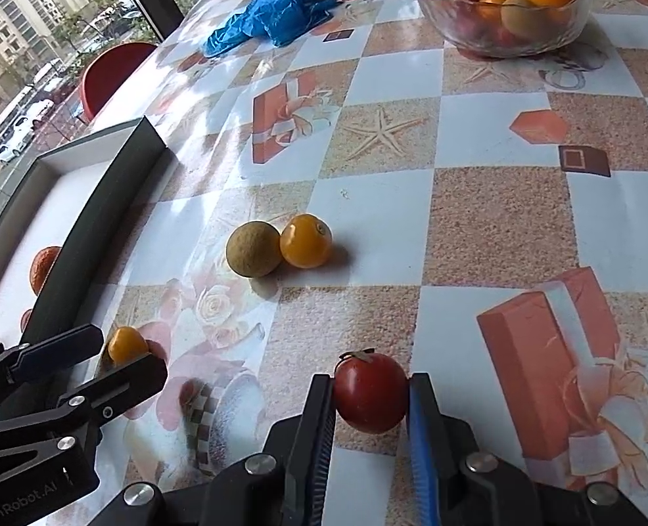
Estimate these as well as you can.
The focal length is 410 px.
(1) Depth of the spot at pixel [25, 286] minus depth of the spot at pixel [612, 168], in inches? No need to be exact.
Solution: 5 inches farther.
(2) Report the depth value at the spot at pixel [581, 69]. (Unit: inches) No need to be exact.
Solution: It's roughly 8 inches from the lens.
(3) Tell me the distance from the camera to the spot at pixel [330, 271]. (Unit: inches) No need to be exact.
Solution: The depth is 7 inches.
(4) Find the distance between the spot at pixel [280, 60] and the camera. (Unit: inches) No need to be exact.
Solution: It's roughly 13 inches from the lens.
